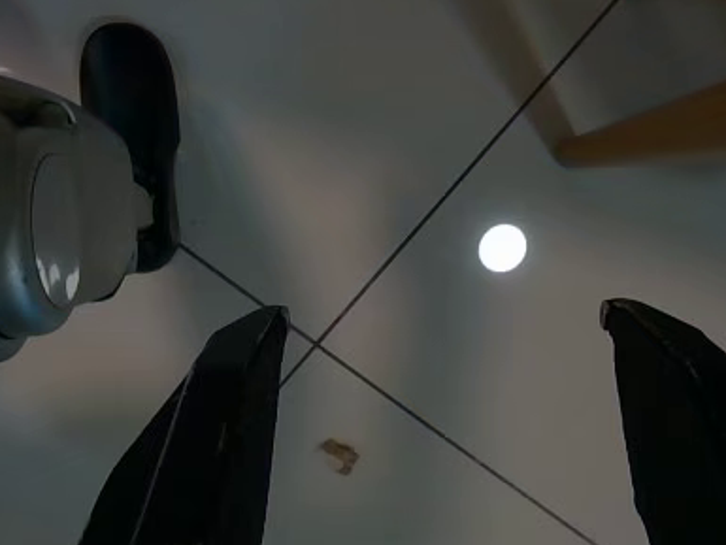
**Question:** Camera distance of the surface at (31, 148)? Roughly is fine. Say it as you would aloud.
**Answer:** Twenty-seven centimetres

**Question:** distance camera the surface at (530, 149)
Roughly is fine. Say it as you would aloud.
**Answer:** Sixty-nine centimetres

**Question:** Is the distance from the camera to the surface at (257, 368) greater than the distance to the surface at (63, 85)?
**Answer:** Nope

**Question:** Distance of the surface at (108, 48) from the lens? Roughly is fine. Say it as you would aloud.
**Answer:** Sixty centimetres

**Question:** Estimate the camera's range to the surface at (579, 72). Roughly is fine. Say it as you would aloud.
**Answer:** Sixty-eight centimetres

**Question:** What is the true 3D distance from the surface at (108, 48) to the surface at (530, 149)? Roughly is fine. Say it as you would aloud.
**Answer:** Thirty-seven centimetres

